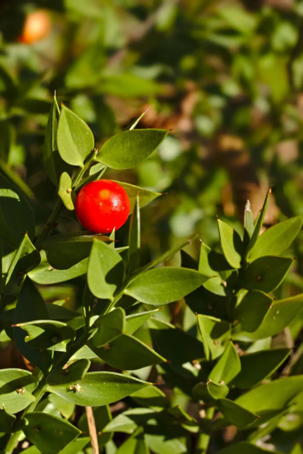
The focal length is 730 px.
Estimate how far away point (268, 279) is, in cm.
17.9
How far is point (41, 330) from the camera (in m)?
0.157
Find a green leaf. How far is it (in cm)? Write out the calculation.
Location: (98, 388)
Endpoints: (50, 392), (150, 383)
Size in pixels = √((150 − 50)² + (392 − 383)²) = 100 px
Real size ≈ 2.2 cm
Distance from the camera = focal length × real size ÷ size in pixels = 730 × 2.2 ÷ 100 = 16.1 cm
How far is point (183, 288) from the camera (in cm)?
15.4
